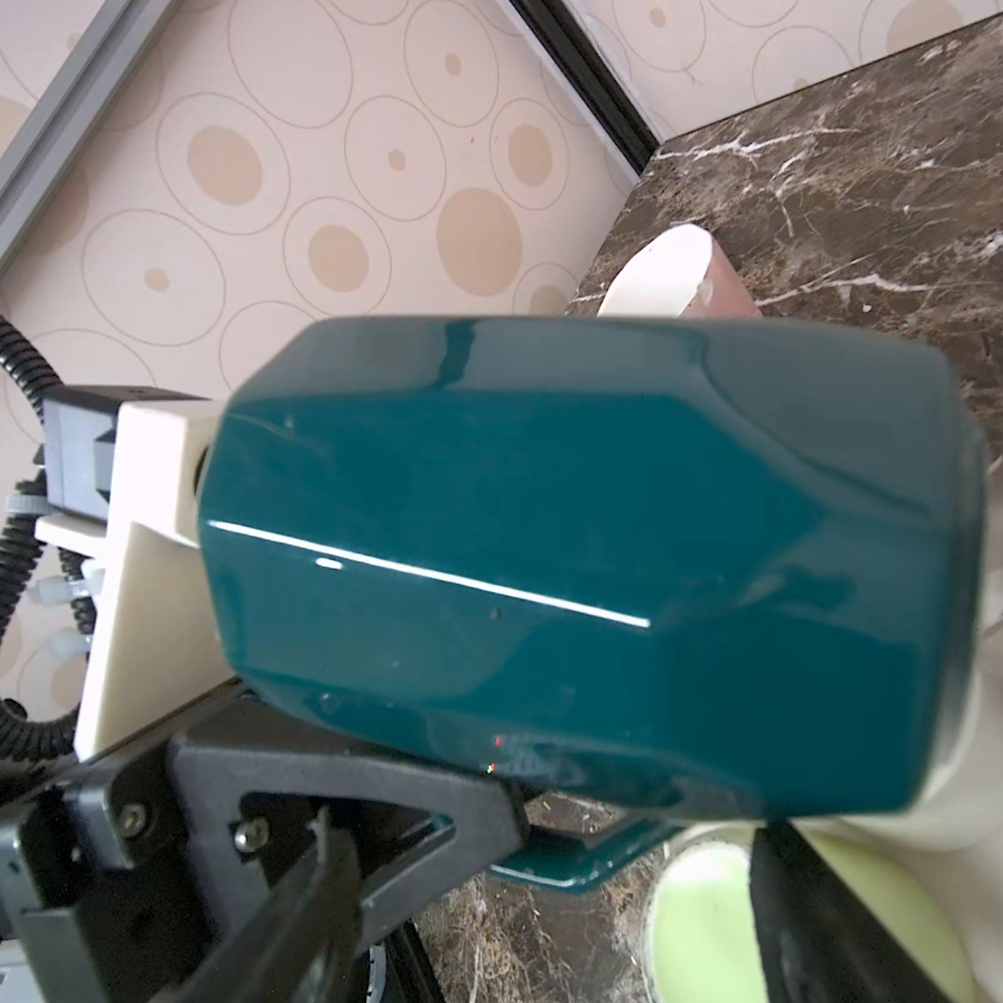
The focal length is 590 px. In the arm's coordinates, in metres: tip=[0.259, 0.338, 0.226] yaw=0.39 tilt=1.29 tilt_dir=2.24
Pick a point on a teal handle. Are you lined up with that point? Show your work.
Teal handle: at (562, 863)
Where the gripper would land if it went straight down: (952, 962)
Gap right in the image ≈ -0.027 m
Gap up in the image ≈ 0.008 m
Image right, in the arm's axes = (cos(yaw), sin(yaw)) = (cos(0.39), sin(0.39)) = (0.925, 0.380)
Image up, in the arm's axes = (-sin(yaw), cos(yaw)) = (-0.380, 0.925)
Move = gap right * image right + gap up * image up = -0.027 * (0.925, 0.380) + 0.008 * (-0.380, 0.925) = (-0.028, -0.003) m
Target = tip + move = (0.259, 0.338) + (-0.028, -0.003) = (0.231, 0.335) m
Distance to move = sqrt((-0.028)^2 + (-0.003)^2) = 0.028 m
Lined up (within 0.02 m)? 0.028 >= 0.02, so no
